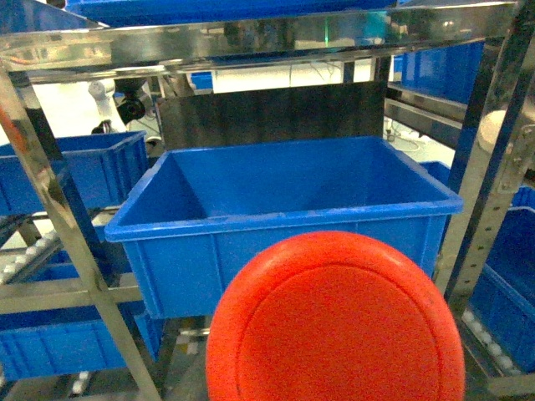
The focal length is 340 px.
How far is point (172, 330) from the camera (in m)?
1.024
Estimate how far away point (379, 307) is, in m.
0.087
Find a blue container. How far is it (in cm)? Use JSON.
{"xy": [209, 208], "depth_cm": 77.5}
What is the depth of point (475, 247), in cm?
67.8
